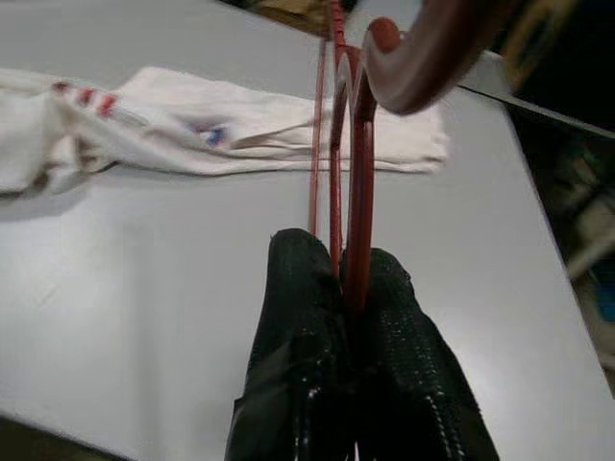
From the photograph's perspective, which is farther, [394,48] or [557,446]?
[557,446]

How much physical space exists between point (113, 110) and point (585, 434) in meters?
0.43

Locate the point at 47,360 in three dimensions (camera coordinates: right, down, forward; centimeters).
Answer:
(-14.3, 7.3, 21.2)

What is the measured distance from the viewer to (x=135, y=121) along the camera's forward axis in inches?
12.93

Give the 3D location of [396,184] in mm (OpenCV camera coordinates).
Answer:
(98, -47, 423)

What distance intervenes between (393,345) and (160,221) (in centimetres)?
27.3

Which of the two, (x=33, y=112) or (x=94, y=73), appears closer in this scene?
(x=33, y=112)

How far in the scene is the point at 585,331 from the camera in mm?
340

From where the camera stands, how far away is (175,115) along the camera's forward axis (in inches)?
14.01

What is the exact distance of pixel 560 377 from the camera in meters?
0.29

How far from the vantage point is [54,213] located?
280 mm

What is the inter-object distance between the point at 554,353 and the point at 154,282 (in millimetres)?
315

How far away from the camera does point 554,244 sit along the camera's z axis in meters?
0.42

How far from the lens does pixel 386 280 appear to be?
0.07 meters

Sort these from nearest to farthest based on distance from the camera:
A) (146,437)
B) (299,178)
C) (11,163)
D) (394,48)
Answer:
1. (394,48)
2. (146,437)
3. (11,163)
4. (299,178)

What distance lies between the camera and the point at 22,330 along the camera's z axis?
0.720 feet

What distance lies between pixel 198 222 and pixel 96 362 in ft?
0.42
